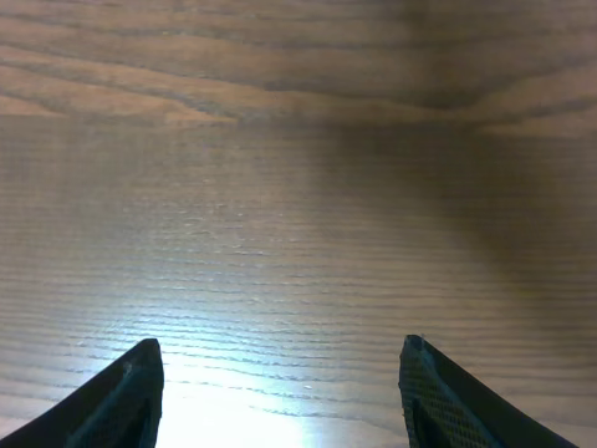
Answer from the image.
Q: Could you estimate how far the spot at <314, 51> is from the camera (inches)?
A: 9.3 inches
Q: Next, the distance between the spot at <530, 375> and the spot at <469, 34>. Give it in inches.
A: 7.9 inches
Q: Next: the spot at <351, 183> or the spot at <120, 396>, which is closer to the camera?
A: The spot at <120, 396>
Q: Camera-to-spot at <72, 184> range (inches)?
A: 9.0 inches
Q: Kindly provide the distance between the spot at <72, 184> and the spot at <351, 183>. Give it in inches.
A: 6.4 inches
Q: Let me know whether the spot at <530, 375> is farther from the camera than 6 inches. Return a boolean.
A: True
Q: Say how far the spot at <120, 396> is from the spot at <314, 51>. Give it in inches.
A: 8.6 inches
